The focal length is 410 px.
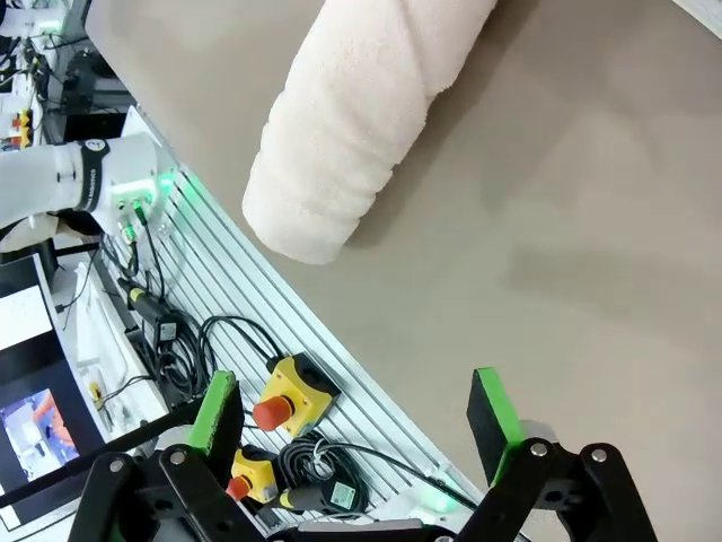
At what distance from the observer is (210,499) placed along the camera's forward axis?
0.078 meters

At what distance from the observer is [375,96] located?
184 mm

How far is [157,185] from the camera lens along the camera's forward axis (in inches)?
25.22

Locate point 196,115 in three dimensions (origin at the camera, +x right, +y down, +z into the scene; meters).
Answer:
(-0.159, -0.157, 0.352)

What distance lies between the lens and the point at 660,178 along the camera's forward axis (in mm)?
162

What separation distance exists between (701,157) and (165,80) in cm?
47.4

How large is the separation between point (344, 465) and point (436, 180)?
0.435 m

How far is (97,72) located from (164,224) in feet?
4.217

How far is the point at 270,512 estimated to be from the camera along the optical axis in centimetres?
65.4

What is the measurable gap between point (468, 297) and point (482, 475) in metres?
0.128

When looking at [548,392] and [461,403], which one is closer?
[548,392]

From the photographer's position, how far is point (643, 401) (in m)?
0.185

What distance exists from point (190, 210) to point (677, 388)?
0.669 m

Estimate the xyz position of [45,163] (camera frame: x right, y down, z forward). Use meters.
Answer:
(-0.486, -0.178, 0.477)

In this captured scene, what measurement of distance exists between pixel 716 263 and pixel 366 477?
498 mm

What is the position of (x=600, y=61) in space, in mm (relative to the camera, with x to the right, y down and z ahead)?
(123, -112, 165)

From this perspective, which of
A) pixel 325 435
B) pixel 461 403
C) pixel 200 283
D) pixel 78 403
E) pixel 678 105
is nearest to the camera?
pixel 678 105

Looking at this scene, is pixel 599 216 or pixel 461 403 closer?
pixel 599 216

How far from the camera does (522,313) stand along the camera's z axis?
21.9 cm

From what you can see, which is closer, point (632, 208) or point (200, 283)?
point (632, 208)

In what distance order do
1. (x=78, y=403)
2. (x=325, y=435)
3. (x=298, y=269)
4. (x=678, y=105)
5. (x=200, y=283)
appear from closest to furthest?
(x=678, y=105)
(x=298, y=269)
(x=325, y=435)
(x=200, y=283)
(x=78, y=403)

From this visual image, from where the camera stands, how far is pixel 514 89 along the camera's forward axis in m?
0.195

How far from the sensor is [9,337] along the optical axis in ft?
2.326
